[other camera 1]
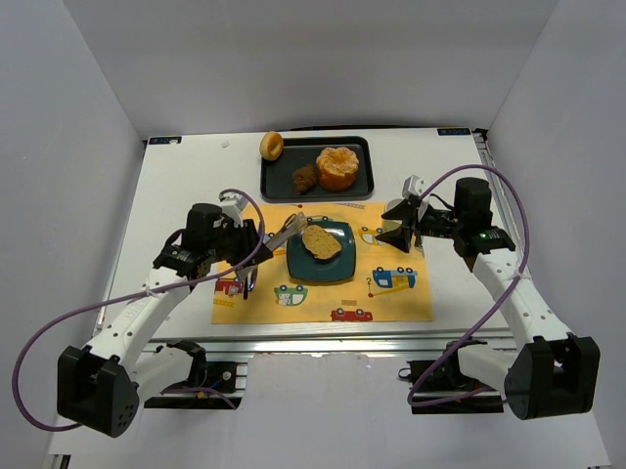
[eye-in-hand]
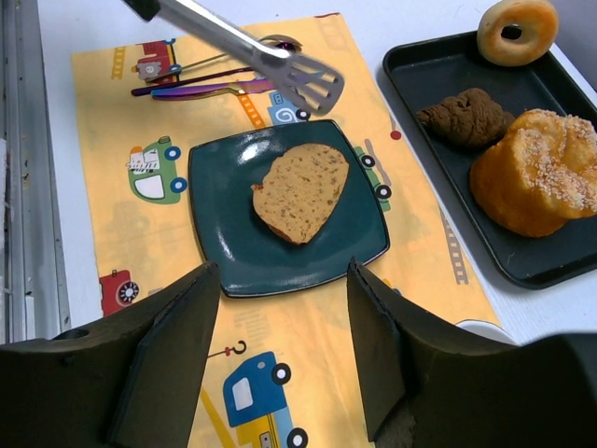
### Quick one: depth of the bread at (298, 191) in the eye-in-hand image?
36.4 cm

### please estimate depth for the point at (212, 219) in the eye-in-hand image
36.0 cm

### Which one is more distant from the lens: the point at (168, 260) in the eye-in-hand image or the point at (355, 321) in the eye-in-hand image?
The point at (168, 260) in the eye-in-hand image

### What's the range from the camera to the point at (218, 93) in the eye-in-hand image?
45.0 cm

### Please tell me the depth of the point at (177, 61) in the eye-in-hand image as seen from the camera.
46.8 cm

